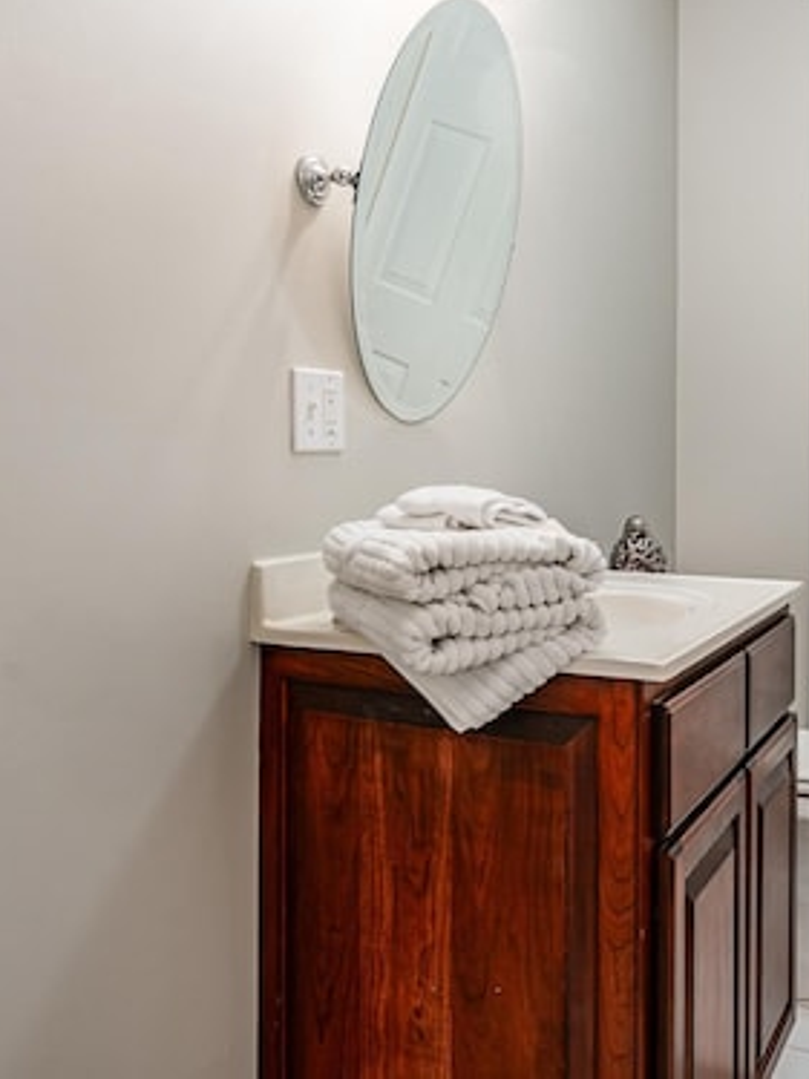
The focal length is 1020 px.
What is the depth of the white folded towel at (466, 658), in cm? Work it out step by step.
Opposite edges: (333, 617), (602, 626)
Real size ≈ 29.2 cm
Apparent size = sqrt((602 - 333)^2 + (626 - 617)^2) = 269 px
Depth = focal length * real size / apparent size = 1020 * 29.2 / 269 = 110.7 cm
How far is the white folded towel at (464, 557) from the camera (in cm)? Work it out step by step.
Opposite edges: (323, 559), (606, 564)
Real size ≈ 30.9 cm
Apparent size = sqrt((606 - 323)^2 + (564 - 559)^2) = 283 px
Depth = focal length * real size / apparent size = 1020 * 30.9 / 283 = 111.4 cm
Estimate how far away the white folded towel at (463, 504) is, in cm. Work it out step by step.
Opposite edges: (376, 512), (545, 512)
Real size ≈ 20.4 cm
Apparent size = 545 - 376 = 169 px
Depth = focal length * real size / apparent size = 1020 * 20.4 / 169 = 123.1 cm
